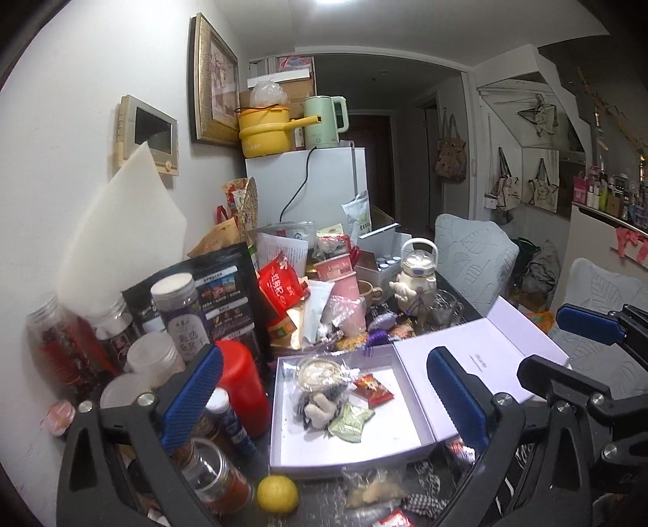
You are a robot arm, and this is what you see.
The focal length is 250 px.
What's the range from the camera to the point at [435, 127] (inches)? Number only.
95.4
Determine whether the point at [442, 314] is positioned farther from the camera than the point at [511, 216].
No
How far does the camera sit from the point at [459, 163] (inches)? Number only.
71.3
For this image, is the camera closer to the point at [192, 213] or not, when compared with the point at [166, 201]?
No
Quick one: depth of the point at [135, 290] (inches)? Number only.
11.4
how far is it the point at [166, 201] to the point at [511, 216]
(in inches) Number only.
95.0
